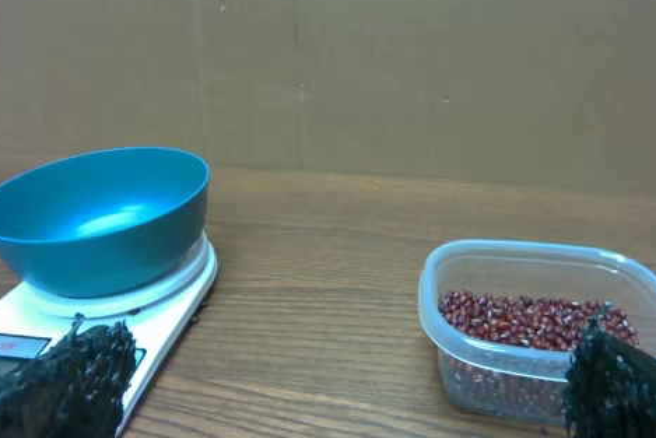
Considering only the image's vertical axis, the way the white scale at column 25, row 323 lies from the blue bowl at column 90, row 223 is down.
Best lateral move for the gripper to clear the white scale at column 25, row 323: right.
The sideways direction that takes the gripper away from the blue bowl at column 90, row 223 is right.
